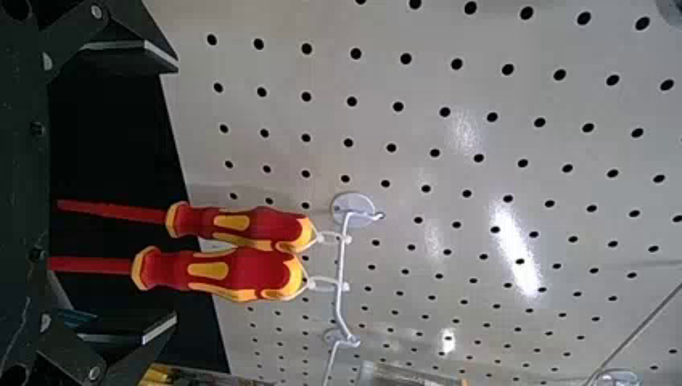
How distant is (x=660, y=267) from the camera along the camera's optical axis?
0.263 metres

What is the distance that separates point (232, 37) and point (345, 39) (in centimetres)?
6.7

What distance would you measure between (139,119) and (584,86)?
30.4 centimetres

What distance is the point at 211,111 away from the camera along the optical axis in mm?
235

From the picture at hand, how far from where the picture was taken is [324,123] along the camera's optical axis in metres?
0.229

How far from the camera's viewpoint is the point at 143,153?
286 millimetres

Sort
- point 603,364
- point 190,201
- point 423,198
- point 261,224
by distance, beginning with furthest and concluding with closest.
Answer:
point 603,364 → point 190,201 → point 423,198 → point 261,224

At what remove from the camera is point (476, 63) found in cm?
19.8

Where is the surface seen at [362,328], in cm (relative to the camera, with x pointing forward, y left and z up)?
(35.3, -2.2, -14.0)

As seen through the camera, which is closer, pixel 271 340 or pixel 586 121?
pixel 586 121

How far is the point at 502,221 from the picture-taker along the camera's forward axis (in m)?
0.257

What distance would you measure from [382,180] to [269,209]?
82 millimetres

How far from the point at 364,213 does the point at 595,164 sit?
0.157m

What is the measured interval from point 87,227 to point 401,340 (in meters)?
0.344

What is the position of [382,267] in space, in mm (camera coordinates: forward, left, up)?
(299, -35, -65)

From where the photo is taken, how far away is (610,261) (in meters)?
0.266

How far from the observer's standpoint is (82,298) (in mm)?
455

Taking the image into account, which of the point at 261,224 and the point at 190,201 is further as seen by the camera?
the point at 190,201

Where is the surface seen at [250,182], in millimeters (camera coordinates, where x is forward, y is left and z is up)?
(264, 69, 7)

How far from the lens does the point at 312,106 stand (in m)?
0.224

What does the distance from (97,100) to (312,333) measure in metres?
0.291

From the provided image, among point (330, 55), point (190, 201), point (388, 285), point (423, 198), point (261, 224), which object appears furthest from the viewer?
point (388, 285)

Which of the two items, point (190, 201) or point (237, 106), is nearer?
point (237, 106)
